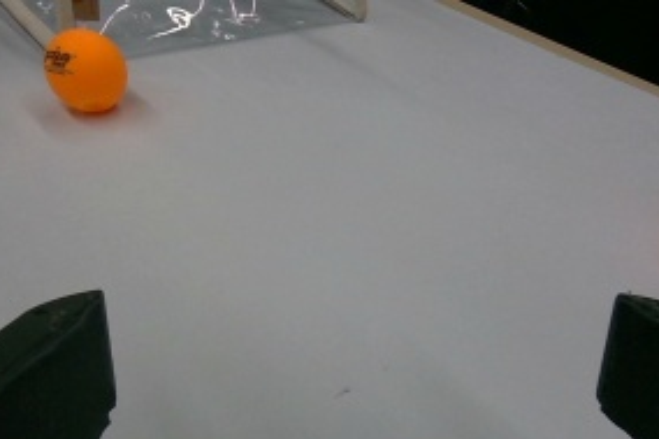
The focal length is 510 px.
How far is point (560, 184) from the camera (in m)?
0.28
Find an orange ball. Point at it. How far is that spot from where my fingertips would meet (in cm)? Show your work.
Where the fingertips would meet: pixel (351, 316), depth: about 11.2 cm
Orange ball: pixel (87, 68), depth: about 24.6 cm
Forward = object depth - fingertip depth = 24.6 - 11.2 = 13.4 cm
Right of the fingertips: about -11.9 cm
Down from the fingertips: about -11.2 cm
Total distance = sqrt(forward^2 + right^2 + down^2) = sqrt(13.4^2 + (-11.9)^2 + (-11.2)^2) = 21.1 cm
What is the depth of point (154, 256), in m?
0.20
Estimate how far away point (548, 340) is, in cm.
19.7
